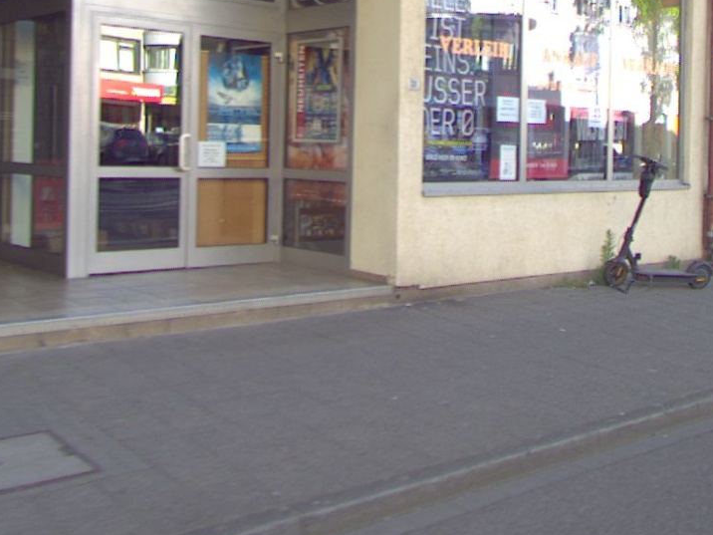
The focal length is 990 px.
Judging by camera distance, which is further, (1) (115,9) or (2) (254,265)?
(2) (254,265)

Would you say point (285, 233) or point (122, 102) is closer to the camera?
point (285, 233)

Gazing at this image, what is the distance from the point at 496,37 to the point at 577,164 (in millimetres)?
1672

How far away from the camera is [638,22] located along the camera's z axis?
36.1 ft

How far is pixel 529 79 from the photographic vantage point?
8783mm

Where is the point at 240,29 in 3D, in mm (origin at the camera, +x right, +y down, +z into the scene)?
(-1007, -1984, 8377)

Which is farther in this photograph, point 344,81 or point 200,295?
point 344,81

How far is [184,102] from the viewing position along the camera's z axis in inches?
319

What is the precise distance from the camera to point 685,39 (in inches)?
416

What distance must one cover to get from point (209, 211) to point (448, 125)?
222cm

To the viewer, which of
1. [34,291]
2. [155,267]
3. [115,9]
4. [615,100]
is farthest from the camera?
[615,100]

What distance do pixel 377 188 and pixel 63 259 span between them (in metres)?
2.55

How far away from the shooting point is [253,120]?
8718 mm

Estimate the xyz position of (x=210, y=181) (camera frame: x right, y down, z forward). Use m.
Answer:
(-1.26, -0.71, 8.45)

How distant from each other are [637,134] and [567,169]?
1.74 metres

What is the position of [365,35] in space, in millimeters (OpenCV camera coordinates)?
(79, -1825, 7977)

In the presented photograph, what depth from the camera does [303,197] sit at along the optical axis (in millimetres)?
8965

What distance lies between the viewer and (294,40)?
8756 mm

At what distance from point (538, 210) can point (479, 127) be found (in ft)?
2.96

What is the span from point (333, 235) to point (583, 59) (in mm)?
2866

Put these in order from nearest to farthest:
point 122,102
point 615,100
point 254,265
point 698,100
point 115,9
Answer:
point 115,9 < point 254,265 < point 615,100 < point 698,100 < point 122,102

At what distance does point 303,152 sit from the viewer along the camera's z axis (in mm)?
8888

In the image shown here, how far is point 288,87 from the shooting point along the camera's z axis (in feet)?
28.5
